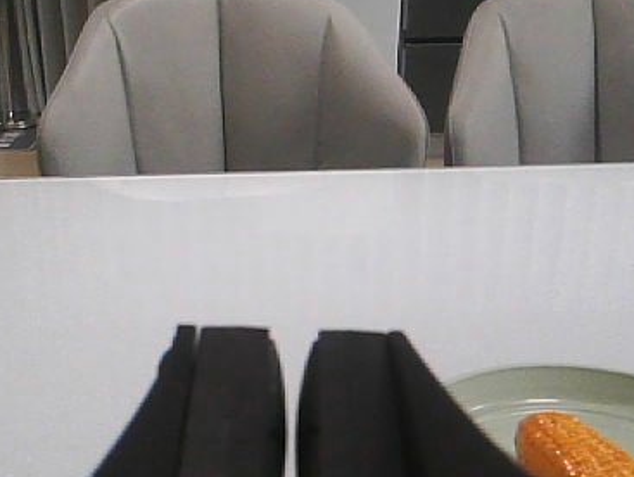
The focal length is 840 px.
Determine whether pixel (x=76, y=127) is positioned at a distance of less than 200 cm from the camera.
yes
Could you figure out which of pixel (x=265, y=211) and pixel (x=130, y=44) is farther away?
pixel (x=130, y=44)
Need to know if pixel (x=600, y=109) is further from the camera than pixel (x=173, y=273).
yes
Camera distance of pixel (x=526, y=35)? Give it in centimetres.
118.9
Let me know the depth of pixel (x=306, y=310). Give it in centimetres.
59.3
